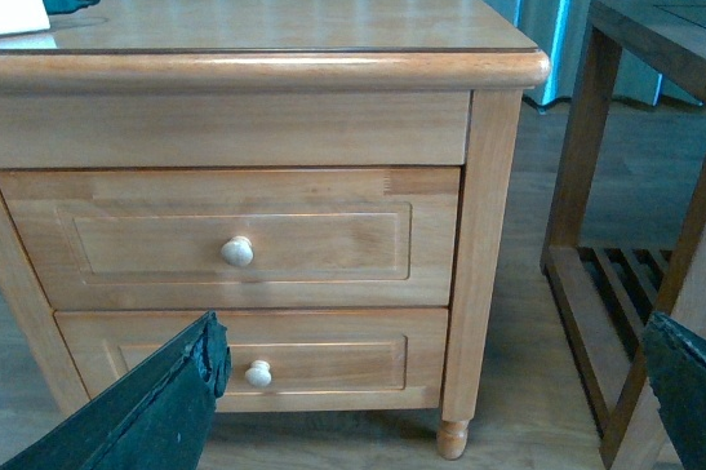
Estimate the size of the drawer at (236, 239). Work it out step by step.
True size ≈ 36.9 cm
Edges: (24, 241), (454, 237)
Size in the image = √((454 − 24)² + (241 − 237)²) = 430 px
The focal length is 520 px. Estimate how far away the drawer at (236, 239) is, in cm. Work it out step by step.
Distance from the camera = focal length × true size ÷ size in the image = 520 × 36.9 ÷ 430 = 44.6 cm
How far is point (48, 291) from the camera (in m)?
0.465
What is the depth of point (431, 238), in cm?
44.4
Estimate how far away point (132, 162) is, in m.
0.397
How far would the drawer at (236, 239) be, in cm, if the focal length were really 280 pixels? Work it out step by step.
Distance from the camera = focal length × true size ÷ size in the image = 280 × 36.9 ÷ 430 = 24.0 cm
